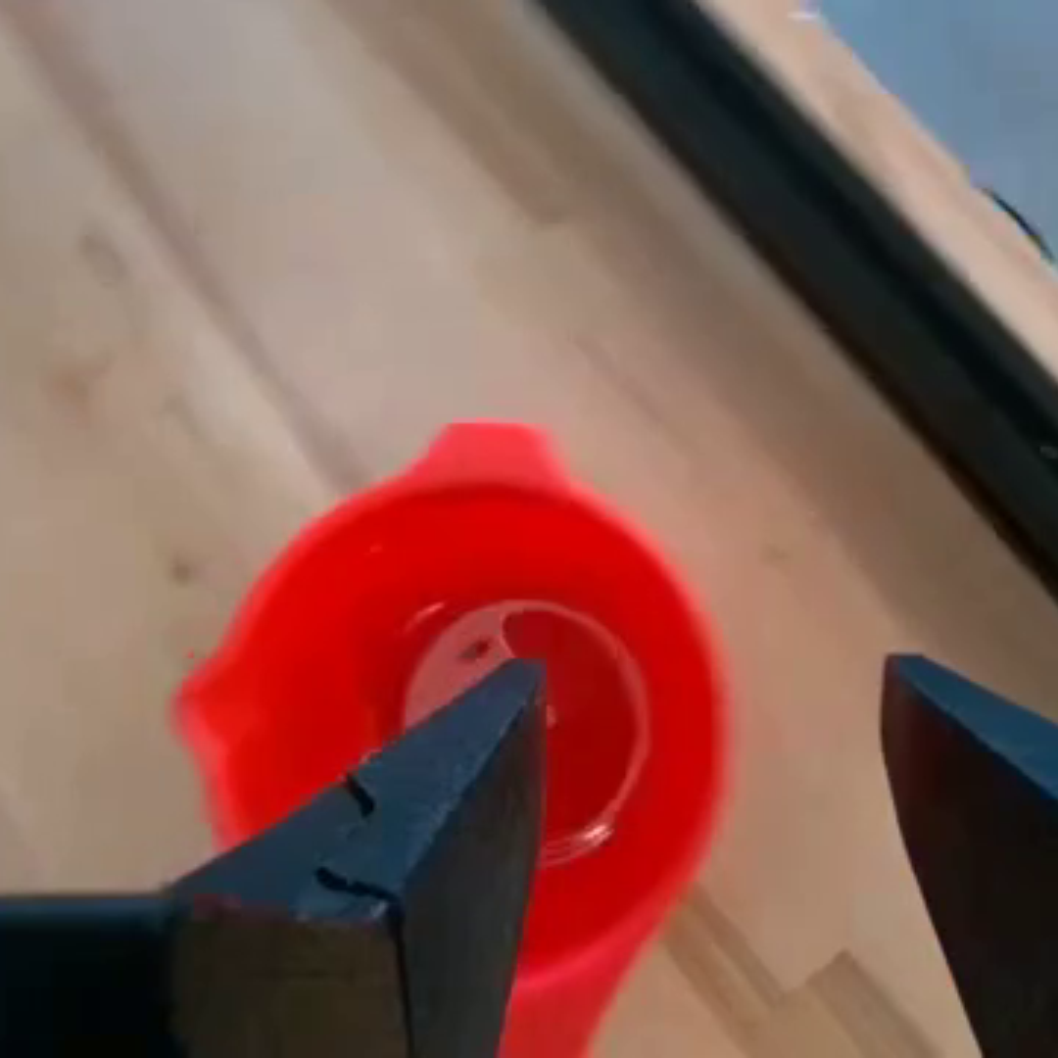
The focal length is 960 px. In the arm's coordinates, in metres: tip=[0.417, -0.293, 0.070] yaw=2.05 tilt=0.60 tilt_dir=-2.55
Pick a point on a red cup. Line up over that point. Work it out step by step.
Red cup: pixel (618, 589)
Going straight down, the gripper lands at: (725, 703)
Offset right in the image ≈ -0.016 m
Offset up in the image ≈ 0.019 m
Image right, in the arm's axes = (cos(yaw), sin(yaw)) = (cos(2.05), sin(2.05)) = (-0.461, 0.887)
Image up, in the arm's axes = (-sin(yaw), cos(yaw)) = (-0.887, -0.461)
Move = offset right × image right + offset up × image up = -0.016 × (-0.461, 0.887) + 0.019 × (-0.887, -0.461) = (-0.009, -0.023) m
New position = tip + move = (0.417, -0.293) + (-0.009, -0.023) = (0.408, -0.316) m
Length of the move = √((-0.009)² + (-0.023)²) = 0.025 m
Lined up before the move (within 0.02 m)? 0.025 ≥ 0.02, so no
